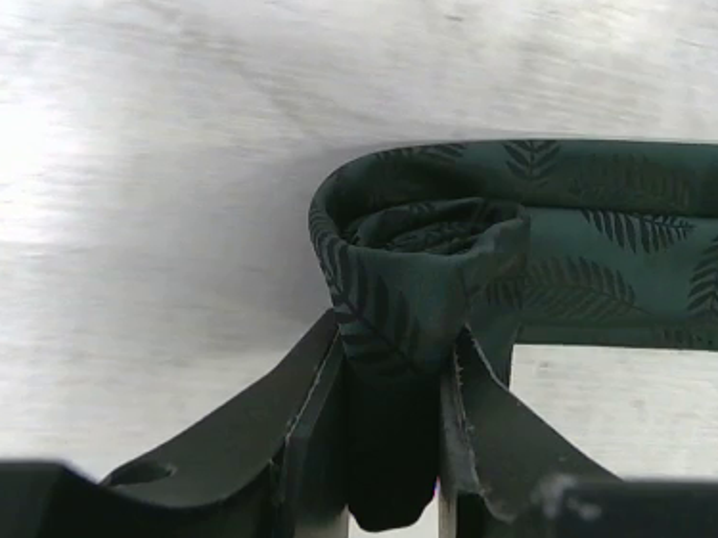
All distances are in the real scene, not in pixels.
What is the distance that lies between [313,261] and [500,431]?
101 millimetres

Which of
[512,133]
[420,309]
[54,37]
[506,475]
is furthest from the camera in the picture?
[512,133]

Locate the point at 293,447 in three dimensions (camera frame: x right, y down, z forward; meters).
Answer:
(-0.007, 0.019, 0.083)

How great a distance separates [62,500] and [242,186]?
140 mm

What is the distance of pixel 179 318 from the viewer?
0.589 feet

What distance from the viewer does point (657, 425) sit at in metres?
0.225

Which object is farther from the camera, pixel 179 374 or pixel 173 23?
pixel 179 374

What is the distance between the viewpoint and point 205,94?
0.535ft

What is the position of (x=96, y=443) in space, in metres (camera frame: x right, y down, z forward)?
(-0.062, 0.041, 0.186)

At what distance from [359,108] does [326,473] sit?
9.9cm

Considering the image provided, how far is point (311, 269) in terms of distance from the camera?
0.182 meters

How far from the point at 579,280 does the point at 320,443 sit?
0.391ft

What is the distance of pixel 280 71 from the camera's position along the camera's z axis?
165 mm

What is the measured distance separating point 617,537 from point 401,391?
0.092 m

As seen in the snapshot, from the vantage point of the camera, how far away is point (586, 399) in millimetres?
215

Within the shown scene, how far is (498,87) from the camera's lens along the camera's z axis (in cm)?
17.6

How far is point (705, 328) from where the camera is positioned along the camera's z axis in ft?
0.682

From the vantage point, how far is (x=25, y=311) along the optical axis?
171mm

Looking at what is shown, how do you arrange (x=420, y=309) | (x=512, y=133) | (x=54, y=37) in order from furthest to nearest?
(x=512, y=133)
(x=54, y=37)
(x=420, y=309)

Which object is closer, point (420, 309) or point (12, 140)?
point (420, 309)

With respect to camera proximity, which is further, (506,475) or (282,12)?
(282,12)

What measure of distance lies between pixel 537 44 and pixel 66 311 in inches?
4.89

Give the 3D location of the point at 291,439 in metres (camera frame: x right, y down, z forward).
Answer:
(-0.007, 0.019, 0.086)
